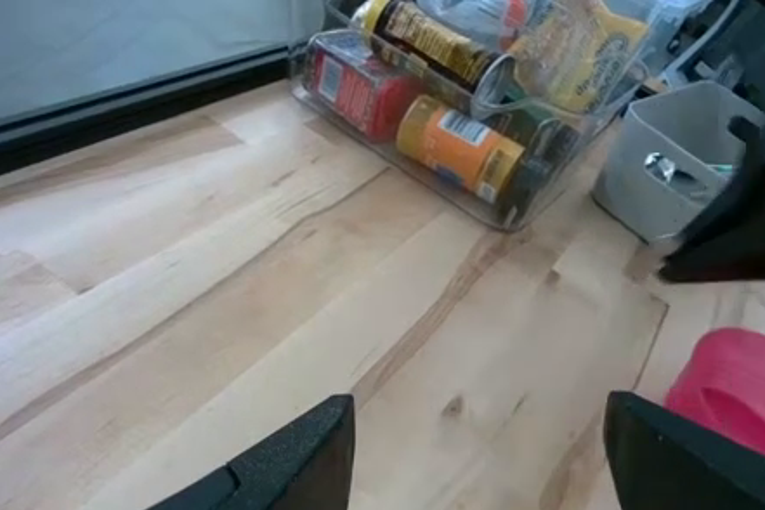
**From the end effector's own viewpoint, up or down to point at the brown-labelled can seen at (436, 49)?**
Up.

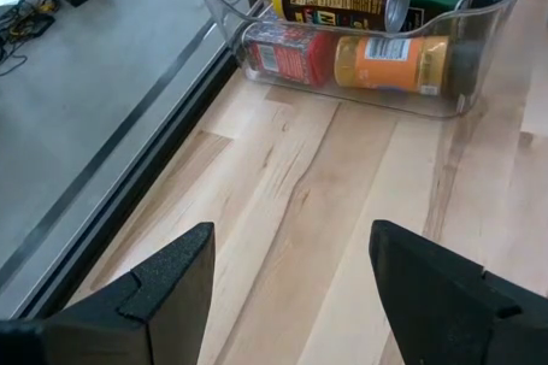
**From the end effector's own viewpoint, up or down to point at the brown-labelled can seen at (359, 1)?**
Up.

